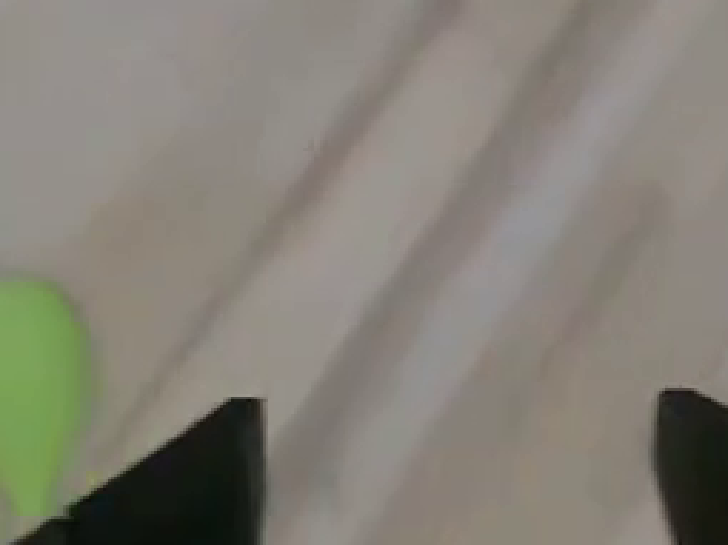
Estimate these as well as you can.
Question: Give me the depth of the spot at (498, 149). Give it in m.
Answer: 0.349 m.

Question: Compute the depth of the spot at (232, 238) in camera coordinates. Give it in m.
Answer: 0.316 m.

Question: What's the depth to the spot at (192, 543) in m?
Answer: 0.077 m.

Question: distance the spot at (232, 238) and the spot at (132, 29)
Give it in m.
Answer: 0.076 m.

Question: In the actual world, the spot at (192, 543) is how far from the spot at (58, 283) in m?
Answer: 0.236 m.

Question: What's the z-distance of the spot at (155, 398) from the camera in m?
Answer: 0.308 m.

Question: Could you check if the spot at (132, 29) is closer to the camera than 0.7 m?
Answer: Yes.

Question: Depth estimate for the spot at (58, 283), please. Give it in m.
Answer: 0.297 m.

